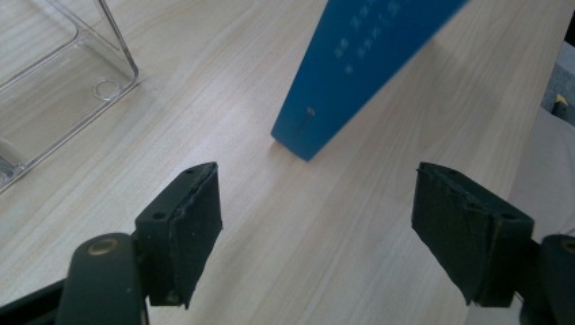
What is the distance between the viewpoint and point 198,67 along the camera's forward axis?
19.0 centimetres

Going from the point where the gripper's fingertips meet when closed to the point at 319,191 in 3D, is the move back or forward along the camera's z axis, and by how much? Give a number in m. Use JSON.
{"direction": "forward", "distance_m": 0.067}

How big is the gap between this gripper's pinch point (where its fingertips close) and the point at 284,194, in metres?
0.064

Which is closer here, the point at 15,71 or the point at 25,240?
the point at 25,240

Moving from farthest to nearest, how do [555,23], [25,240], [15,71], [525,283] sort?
[555,23] → [15,71] → [25,240] → [525,283]

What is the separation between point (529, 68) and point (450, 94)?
0.315 feet

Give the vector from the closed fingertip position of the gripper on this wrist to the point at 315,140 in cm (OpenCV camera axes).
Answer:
(0.5, -1.9, 4.0)

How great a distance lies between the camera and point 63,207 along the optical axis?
0.486ft

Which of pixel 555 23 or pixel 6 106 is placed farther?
pixel 555 23

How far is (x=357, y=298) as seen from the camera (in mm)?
165

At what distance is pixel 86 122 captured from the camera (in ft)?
0.537

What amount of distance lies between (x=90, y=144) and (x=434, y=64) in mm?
249

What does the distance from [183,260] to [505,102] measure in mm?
274

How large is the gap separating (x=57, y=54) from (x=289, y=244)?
17.6 centimetres

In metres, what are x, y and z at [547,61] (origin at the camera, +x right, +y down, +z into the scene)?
(0.237, -0.093, 0.267)

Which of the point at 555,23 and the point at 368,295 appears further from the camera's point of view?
the point at 555,23

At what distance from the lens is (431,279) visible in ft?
0.582

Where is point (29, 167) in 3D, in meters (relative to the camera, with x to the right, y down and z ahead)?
(-0.133, 0.002, 0.150)

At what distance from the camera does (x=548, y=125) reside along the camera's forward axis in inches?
12.53

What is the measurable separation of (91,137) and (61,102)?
2.7cm

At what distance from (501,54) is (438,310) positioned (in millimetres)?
224

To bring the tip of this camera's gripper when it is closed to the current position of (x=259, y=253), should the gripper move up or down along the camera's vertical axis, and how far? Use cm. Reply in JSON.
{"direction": "down", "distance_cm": 4.3}

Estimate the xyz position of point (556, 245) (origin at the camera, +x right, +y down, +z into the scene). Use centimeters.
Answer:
(5.7, 1.8, 6.2)

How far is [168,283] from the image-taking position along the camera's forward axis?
0.225 feet

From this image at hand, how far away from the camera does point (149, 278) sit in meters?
0.068

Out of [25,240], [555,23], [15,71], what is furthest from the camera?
[555,23]

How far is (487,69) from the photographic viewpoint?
24.7cm
